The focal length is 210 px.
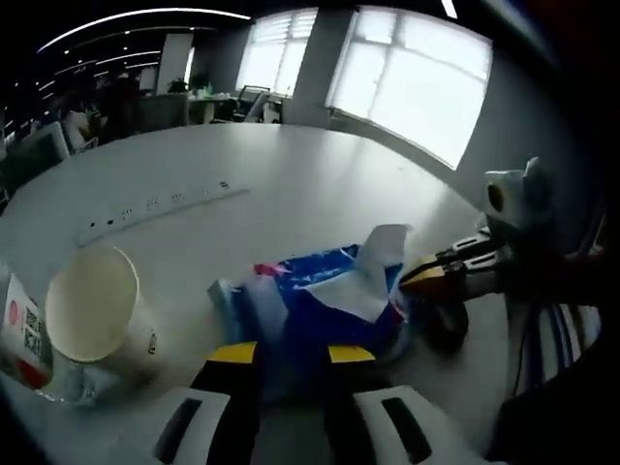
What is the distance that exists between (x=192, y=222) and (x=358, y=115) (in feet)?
8.419

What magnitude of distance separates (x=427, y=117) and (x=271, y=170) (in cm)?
209.9

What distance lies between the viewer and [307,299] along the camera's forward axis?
116 mm

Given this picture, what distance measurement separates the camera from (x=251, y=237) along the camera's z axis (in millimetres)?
249

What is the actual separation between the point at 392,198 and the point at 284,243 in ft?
1.012

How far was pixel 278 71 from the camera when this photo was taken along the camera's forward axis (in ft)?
8.103

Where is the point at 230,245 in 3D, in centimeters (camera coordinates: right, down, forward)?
(-8.5, 0.1, 23.2)

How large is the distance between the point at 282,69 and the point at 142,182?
136.48 inches

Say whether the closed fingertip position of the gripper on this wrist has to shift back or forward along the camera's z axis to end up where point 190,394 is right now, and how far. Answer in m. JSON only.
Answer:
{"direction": "back", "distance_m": 0.074}

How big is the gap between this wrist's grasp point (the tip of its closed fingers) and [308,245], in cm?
14.4

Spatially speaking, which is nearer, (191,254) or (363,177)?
(191,254)

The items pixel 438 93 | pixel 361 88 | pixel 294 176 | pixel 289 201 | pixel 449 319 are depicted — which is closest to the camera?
pixel 449 319

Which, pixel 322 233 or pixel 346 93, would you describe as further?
pixel 346 93

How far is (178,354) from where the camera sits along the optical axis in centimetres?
13.3

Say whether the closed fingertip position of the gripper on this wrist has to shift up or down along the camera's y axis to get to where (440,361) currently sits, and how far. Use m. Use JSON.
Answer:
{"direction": "down", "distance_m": 0.083}

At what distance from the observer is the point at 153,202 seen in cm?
25.9

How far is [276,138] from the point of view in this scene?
581 mm

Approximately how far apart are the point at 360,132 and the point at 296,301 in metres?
2.511

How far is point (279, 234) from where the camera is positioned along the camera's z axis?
0.861 feet

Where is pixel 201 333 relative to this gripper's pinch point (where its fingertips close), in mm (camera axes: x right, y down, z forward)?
(-86, 28, 28)

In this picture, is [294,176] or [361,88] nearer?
[294,176]

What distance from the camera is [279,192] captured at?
0.337 m

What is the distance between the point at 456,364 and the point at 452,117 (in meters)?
2.213

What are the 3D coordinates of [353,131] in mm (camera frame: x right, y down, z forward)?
(616, -1381, 2171)

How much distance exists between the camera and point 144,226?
0.222m

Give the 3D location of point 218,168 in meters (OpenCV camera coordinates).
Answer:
(-0.169, -0.154, 0.369)

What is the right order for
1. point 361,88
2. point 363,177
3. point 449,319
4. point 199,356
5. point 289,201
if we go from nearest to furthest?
point 199,356, point 449,319, point 289,201, point 363,177, point 361,88
